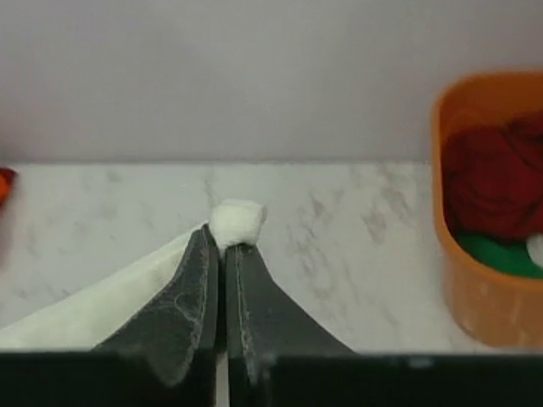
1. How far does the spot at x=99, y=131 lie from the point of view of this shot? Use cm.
88.5 centimeters.
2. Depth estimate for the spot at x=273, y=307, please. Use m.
0.095 meters.
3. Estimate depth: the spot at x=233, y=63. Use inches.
28.9 inches.
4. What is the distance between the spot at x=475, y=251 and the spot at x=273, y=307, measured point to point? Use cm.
57.9 centimeters.
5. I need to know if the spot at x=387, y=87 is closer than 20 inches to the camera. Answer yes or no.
No.
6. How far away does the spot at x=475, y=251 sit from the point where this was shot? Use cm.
63.2 centimeters.
